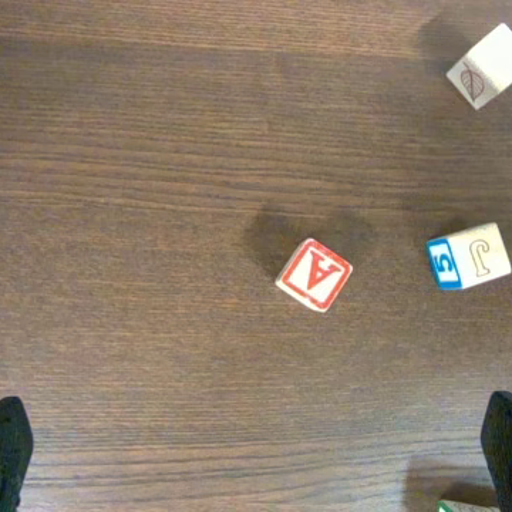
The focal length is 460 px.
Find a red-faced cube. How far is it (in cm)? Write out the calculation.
Position in the image: (317, 270)
Edges: (298, 299), (331, 251)
Apparent size = √((331 − 298)² + (299 − 251)²) = 58 px
Actual size ≈ 3.2 cm
Distance from the camera = focal length × actual size / apparent size = 460 × 3.2 / 58 = 25.4 cm
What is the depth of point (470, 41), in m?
0.301
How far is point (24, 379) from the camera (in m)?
0.266
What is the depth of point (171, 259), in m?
0.277
